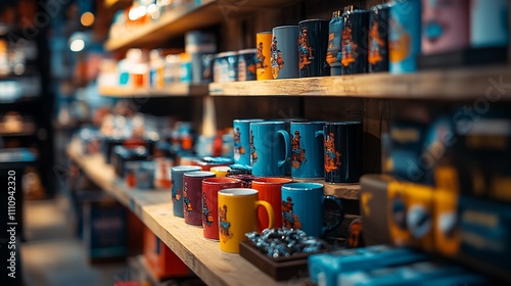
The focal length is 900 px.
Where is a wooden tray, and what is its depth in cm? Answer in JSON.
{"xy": [276, 264], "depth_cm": 130.2}
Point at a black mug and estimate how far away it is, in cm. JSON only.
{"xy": [355, 41], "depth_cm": 135.9}
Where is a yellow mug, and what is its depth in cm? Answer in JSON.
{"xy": [239, 216], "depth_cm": 144.2}
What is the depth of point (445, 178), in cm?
112.1
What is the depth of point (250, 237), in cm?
141.9
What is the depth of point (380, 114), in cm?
157.9
